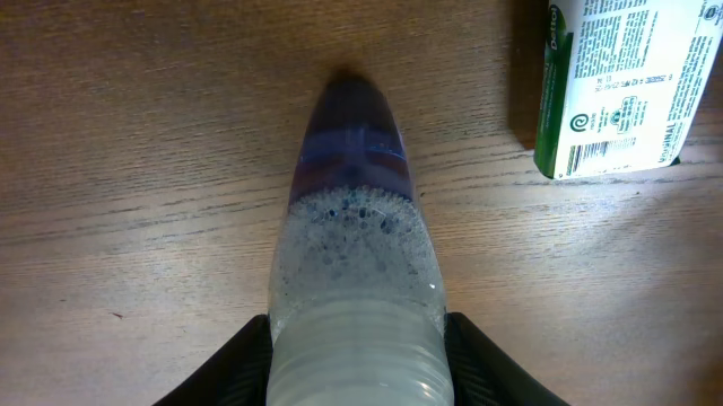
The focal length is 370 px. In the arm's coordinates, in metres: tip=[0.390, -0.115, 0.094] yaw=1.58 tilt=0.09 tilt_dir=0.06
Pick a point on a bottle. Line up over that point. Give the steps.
Bottle: at (356, 248)
Spot straight below the gripper: (360, 162)
Offset right in the image ≈ -0.001 m
Offset up in the image ≈ 0.027 m (measured in the arm's xy plane; from this camera angle, the point appears below the landing spot)
Image right, in the arm's axes = (cos(yaw), sin(yaw)) = (cos(1.58), sin(1.58)) = (-0.009, 1.000)
Image up, in the arm's axes = (-sin(yaw), cos(yaw)) = (-1.000, -0.009)
Move = offset right × image right + offset up × image up = -0.001 × (-0.009, 1.000) + 0.027 × (-1.000, -0.009) = (-0.027, -0.001) m
Goal = tip + move = (0.390, -0.115) + (-0.027, -0.001) = (0.363, -0.116) m
Distance to move = √((-0.027)² + (-0.001)²) = 0.027 m
Lined up before the move (within 0.02 m)? 0.027 ≥ 0.02, so no
